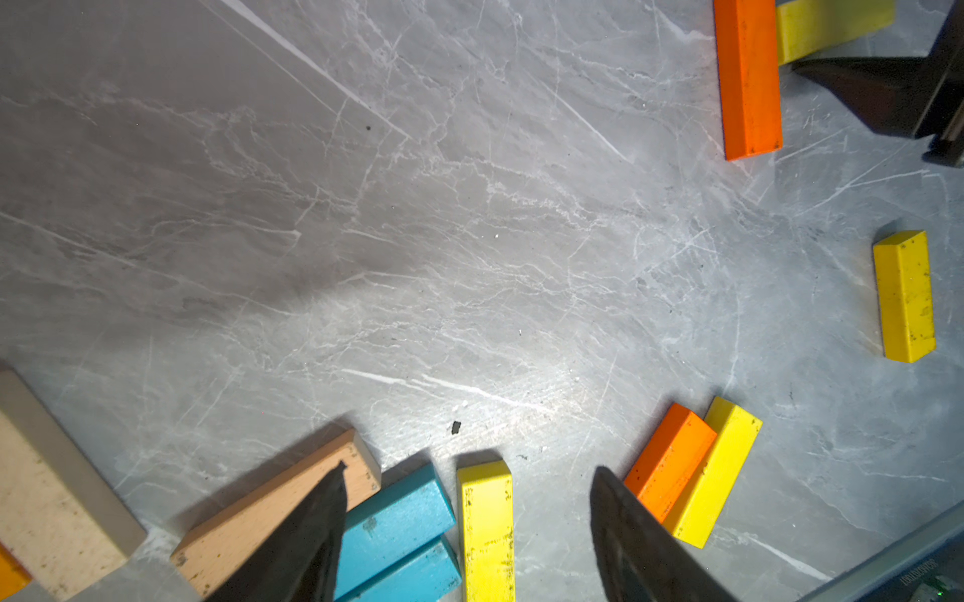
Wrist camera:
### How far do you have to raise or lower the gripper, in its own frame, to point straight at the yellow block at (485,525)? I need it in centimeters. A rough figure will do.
10 cm down

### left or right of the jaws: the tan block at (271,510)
left

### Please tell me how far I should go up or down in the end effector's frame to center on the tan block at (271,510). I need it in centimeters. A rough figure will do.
7 cm down

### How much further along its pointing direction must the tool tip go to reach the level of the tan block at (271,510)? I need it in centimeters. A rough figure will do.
approx. 3 cm

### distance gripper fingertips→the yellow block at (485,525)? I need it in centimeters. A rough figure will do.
approx. 11 cm

